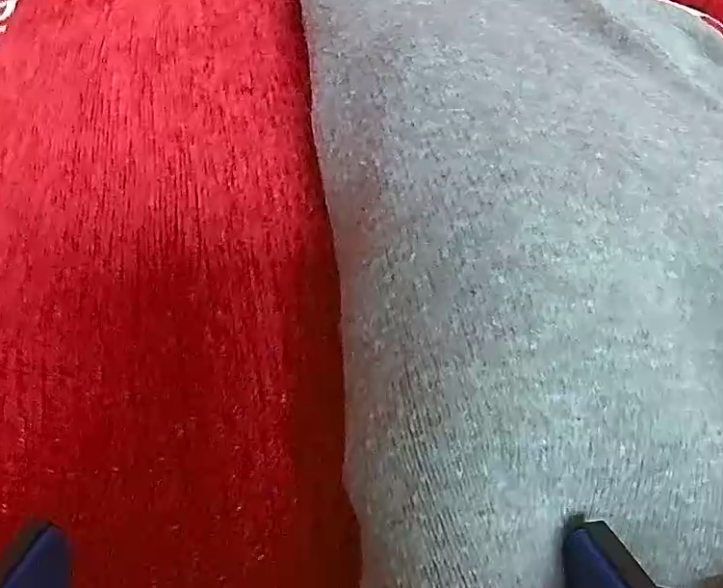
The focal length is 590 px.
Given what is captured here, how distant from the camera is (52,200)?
0.18 metres

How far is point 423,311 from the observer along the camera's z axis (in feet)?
0.37

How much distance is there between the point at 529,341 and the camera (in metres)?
0.11

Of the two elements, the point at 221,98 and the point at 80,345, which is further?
the point at 221,98

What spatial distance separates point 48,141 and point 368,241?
14.2cm

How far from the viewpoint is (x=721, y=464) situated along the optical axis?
111 millimetres

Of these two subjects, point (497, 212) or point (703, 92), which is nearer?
point (497, 212)

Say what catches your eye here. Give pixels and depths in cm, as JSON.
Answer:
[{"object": "grey folded garment", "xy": [590, 295], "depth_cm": 11.6}, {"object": "red cover", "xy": [80, 295], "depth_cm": 15.6}]

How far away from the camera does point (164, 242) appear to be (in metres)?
0.17

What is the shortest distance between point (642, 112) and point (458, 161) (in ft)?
0.27

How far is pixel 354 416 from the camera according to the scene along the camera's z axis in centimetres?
11.2

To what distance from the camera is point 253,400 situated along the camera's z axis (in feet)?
0.48

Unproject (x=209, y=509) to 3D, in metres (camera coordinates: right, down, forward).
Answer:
(-0.035, 0.050, 0.129)

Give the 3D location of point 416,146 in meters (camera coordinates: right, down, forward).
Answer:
(0.013, -0.035, 0.136)

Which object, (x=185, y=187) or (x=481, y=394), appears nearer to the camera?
(x=481, y=394)

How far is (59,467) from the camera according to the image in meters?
0.13

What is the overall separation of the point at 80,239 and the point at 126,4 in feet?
0.55

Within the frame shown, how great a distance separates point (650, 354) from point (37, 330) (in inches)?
6.09
